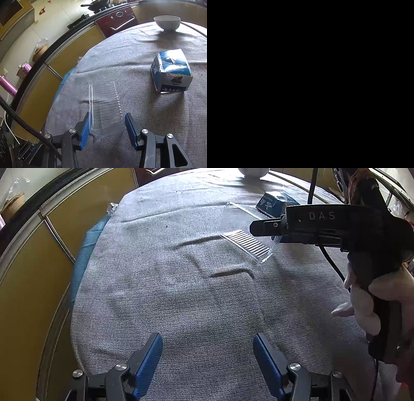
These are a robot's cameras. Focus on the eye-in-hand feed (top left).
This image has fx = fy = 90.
<question>Between the grey tablecloth at (158, 116) and the point at (72, 105), what's the distance, in millimetres? Roughly is fine. Tell me briefly.</question>
<answer>roughly 210 millimetres</answer>
<question>Can you tell how far the grey tablecloth at (158, 116) is from the camera, in millimetres? Roughly is fine. Tell me briefly.</question>
<answer>104 millimetres or so.</answer>
<question>Which one is less deep in the scene, the point at (72, 105) or the point at (117, 29)? Tell me briefly.</question>
<answer>Going with the point at (72, 105).</answer>
<question>Camera distance of the point at (119, 148), in millimetres? Roughly is fine. Tell me briefly.</question>
<answer>104 millimetres from the camera.</answer>
<question>I want to know how far the point at (101, 89) is from the camera. Answer in millimetres. Roughly is fine. Answer in a sentence.</question>
<answer>It's roughly 209 millimetres from the lens.</answer>
<question>Give me the depth of the point at (141, 40). Answer in millimetres. Roughly is fine. Tell me briefly.</question>
<answer>260 millimetres or so.</answer>
<question>If you measured straight from the point at (33, 69) to the point at (119, 148) with a ruler, what would you get, in millimetres? Roughly is fine. Tell me briefly.</question>
<answer>~497 millimetres</answer>
<question>Of the point at (33, 69) and the point at (143, 49), which has the smaller depth? Tell me briefly.</question>
<answer>The point at (143, 49), by the look of it.</answer>
